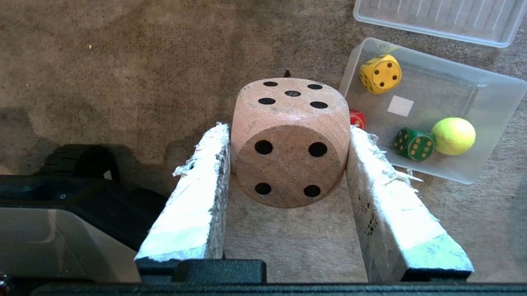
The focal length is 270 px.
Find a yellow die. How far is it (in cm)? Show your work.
Location: (381, 73)
Edge pixels: (372, 58), (388, 90)
Apparent span = sqrt((388 - 372)^2 + (90 - 58)^2) = 36 px
True span ≈ 5.6 cm
Depth = focal length * true span / apparent span = 270 * 5.6 / 36 = 42.0 cm
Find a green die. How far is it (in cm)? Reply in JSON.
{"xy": [414, 144], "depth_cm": 45.4}
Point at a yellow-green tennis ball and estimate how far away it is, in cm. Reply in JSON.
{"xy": [453, 135], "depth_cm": 44.3}
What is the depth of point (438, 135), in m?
0.457
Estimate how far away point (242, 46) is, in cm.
45.6
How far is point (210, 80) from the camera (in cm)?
47.6
